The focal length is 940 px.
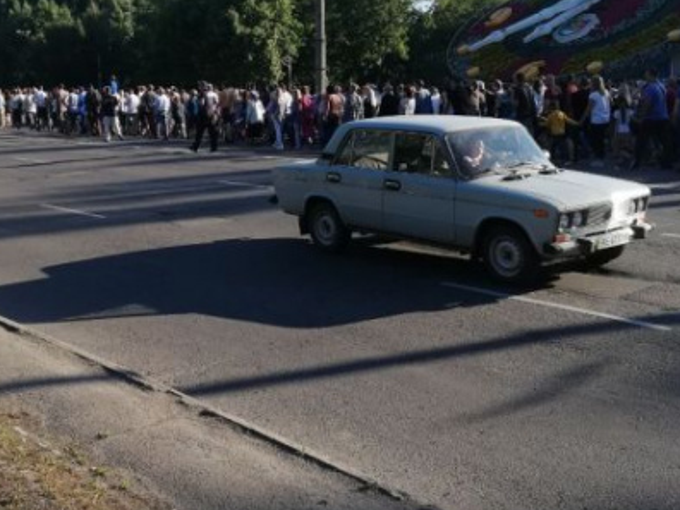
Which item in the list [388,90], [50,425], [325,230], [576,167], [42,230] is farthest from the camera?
[388,90]

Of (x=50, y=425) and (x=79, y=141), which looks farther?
(x=79, y=141)

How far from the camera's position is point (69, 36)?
72987mm

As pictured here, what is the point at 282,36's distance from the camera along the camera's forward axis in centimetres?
6170

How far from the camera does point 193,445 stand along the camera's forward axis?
18.7ft

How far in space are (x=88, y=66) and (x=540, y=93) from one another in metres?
60.3

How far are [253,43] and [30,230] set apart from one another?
48808mm

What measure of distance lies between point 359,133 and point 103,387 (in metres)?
5.14

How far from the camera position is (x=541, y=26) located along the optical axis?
148 ft

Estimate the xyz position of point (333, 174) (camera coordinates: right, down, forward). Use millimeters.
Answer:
(-72, -943, 10920)

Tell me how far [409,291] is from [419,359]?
2110 millimetres

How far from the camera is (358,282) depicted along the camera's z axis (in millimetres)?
9768

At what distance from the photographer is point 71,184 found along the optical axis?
19.1 m

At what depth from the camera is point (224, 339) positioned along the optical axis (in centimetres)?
796

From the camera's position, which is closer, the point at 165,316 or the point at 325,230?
the point at 165,316

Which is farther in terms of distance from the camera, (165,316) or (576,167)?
(576,167)

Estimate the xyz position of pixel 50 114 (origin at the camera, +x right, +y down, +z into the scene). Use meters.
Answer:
(-12.47, -6.06, 39.77)

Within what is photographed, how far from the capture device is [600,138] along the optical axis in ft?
65.4

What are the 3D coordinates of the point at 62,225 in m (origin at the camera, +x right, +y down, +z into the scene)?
(-4.12, -0.43, 13.84)

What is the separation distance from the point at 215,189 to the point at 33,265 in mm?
6658

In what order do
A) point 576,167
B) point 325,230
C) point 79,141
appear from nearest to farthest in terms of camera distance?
point 325,230
point 576,167
point 79,141

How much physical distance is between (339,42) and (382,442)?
66.7m

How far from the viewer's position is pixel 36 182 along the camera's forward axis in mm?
19574
